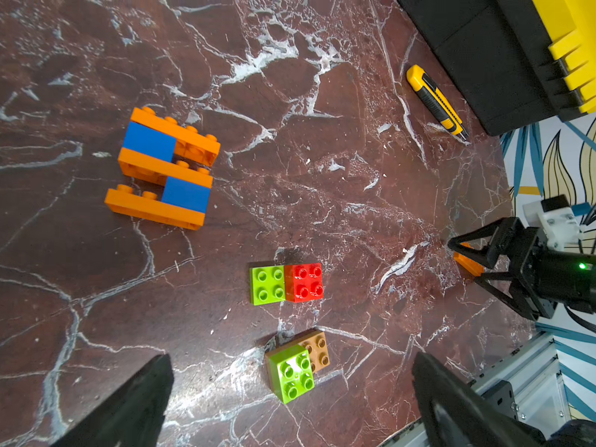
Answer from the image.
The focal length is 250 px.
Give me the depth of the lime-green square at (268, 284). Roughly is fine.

Approx. 23 centimeters.

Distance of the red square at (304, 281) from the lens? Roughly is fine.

Approx. 23 centimeters.

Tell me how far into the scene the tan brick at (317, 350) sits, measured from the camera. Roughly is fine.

Approx. 25 centimeters.

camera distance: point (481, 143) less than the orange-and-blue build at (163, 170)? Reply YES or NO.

NO.

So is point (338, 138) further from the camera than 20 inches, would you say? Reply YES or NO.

NO.

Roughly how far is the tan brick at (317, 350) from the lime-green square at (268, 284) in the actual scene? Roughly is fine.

Approx. 8 centimeters.

